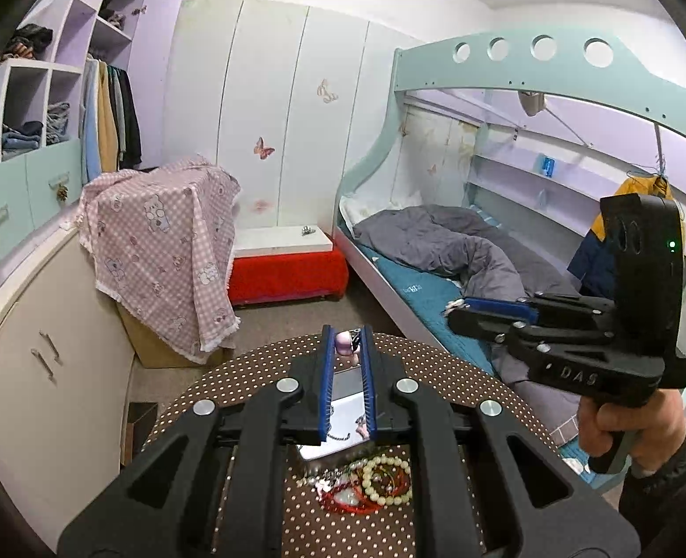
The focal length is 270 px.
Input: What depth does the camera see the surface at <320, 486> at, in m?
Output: About 0.23 meters from the camera.
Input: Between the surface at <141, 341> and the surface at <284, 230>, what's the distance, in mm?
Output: It's about 1025 millimeters.
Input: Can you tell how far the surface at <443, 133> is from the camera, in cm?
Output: 169 centimeters.
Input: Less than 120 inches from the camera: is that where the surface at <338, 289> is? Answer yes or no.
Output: Yes.
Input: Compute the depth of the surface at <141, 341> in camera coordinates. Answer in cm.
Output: Its depth is about 93 centimeters.
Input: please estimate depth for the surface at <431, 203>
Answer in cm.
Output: Roughly 196 centimeters.
